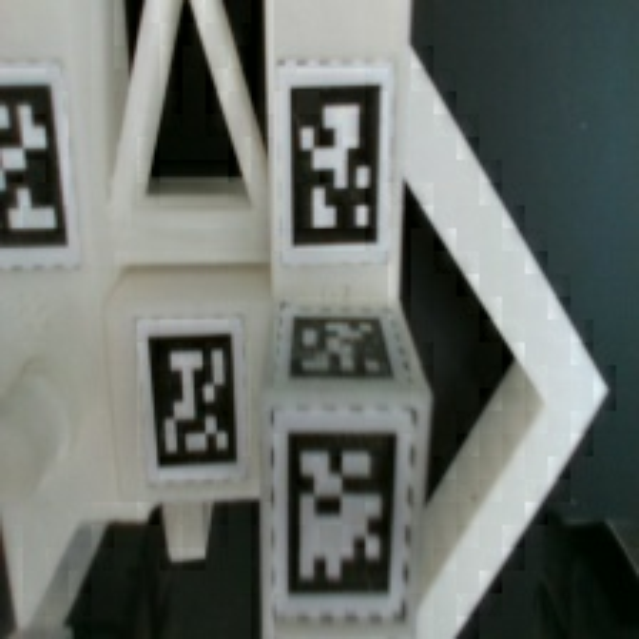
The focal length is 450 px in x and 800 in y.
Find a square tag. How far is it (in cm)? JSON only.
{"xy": [192, 372], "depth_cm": 10.9}
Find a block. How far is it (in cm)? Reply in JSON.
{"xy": [346, 412], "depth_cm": 7.8}
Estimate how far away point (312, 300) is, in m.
0.10
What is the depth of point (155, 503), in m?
0.12
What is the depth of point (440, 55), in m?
0.19
